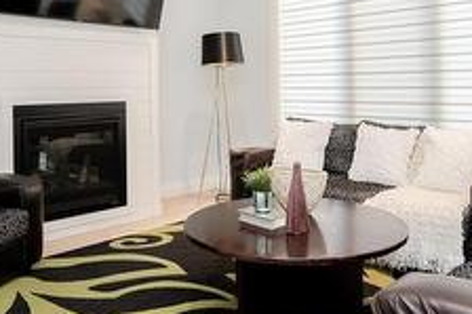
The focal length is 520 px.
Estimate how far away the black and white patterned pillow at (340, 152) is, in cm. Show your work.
Endpoints: (343, 123), (336, 175)
True size ≈ 39.6 cm
Apparent size = √((343 - 336)² + (175 - 123)²) = 52 px
Depth = focal length · true size / apparent size = 520 · 39.6 / 52 = 396.0 cm
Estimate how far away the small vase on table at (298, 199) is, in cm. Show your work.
Endpoints: (296, 162), (298, 236)
True size ≈ 33.3 cm
Apparent size = √((298 - 296)² + (236 - 162)²) = 74 px
Depth = focal length · true size / apparent size = 520 · 33.3 / 74 = 234.0 cm
